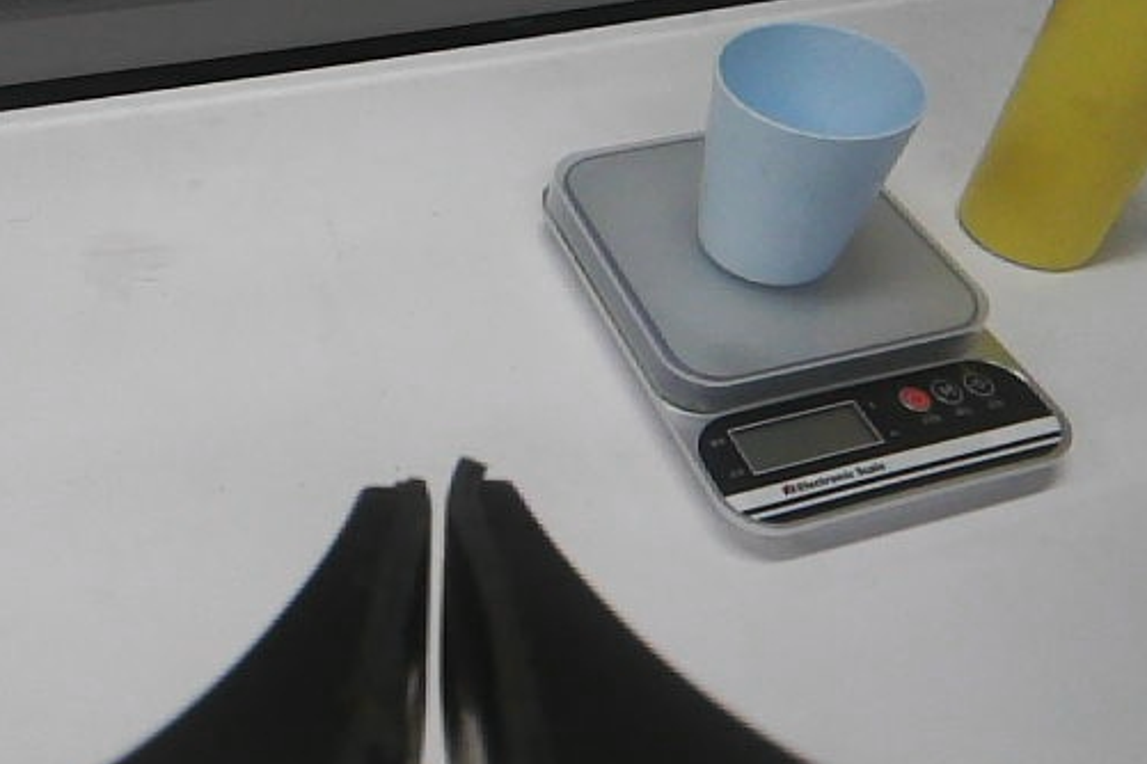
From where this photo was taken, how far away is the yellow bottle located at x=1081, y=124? 46.7 centimeters
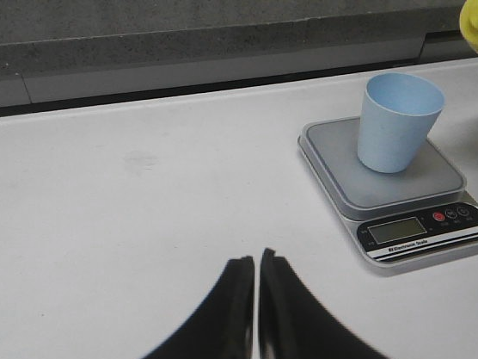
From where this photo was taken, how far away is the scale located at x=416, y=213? 42.9 centimeters
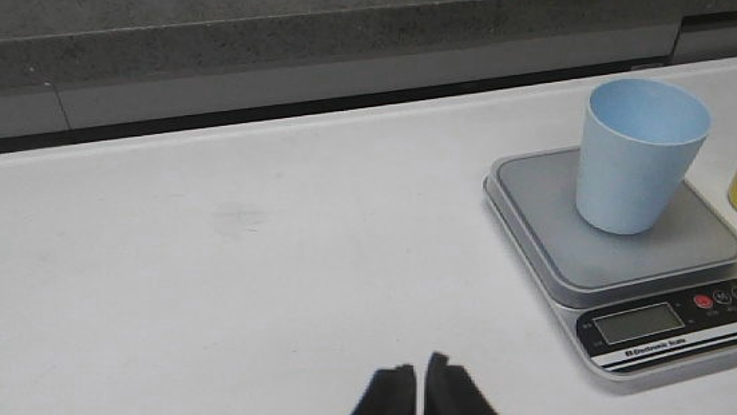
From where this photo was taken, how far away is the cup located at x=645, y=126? 44.3 centimeters
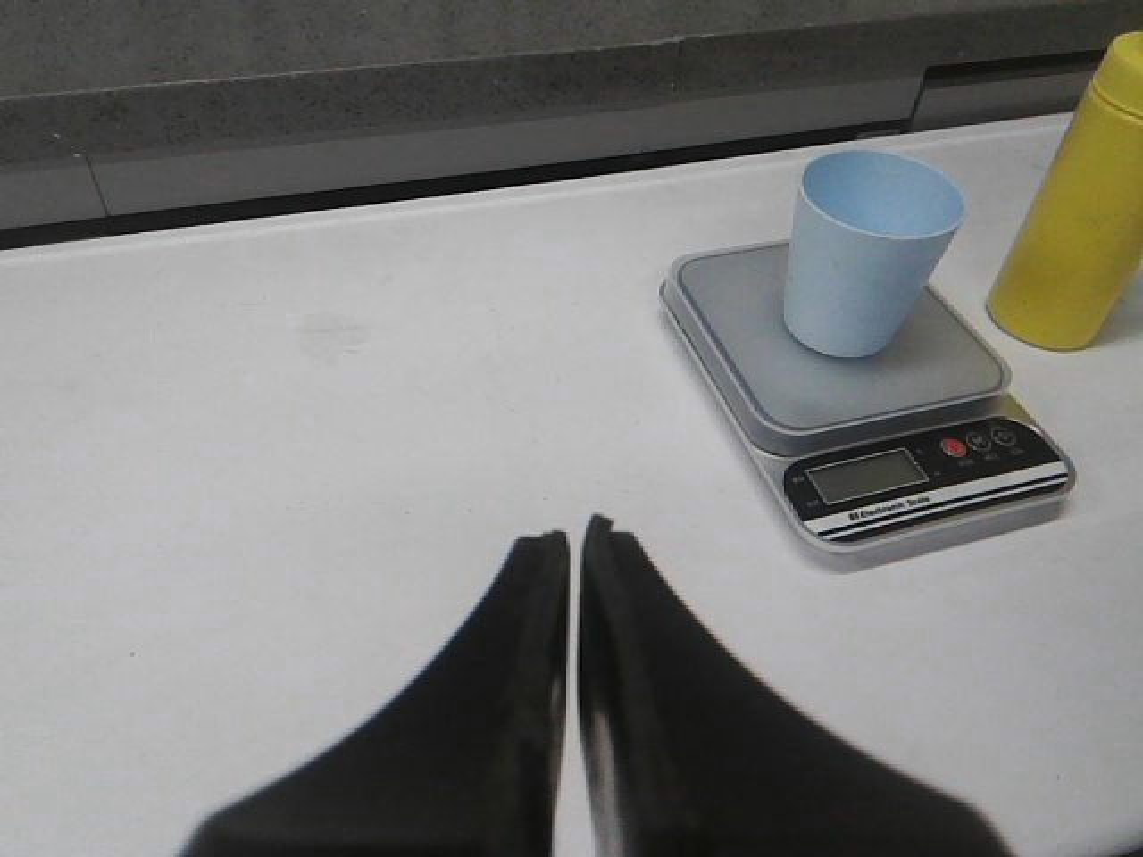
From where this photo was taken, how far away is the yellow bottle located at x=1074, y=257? 47.4 centimeters
